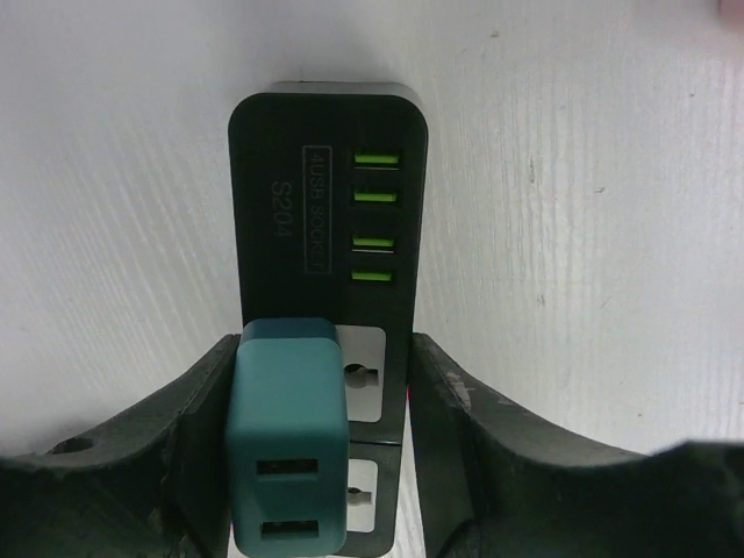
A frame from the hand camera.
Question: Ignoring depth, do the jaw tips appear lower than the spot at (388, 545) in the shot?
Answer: No.

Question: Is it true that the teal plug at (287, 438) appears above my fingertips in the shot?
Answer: No.

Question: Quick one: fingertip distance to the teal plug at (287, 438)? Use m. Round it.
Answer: 0.05 m.

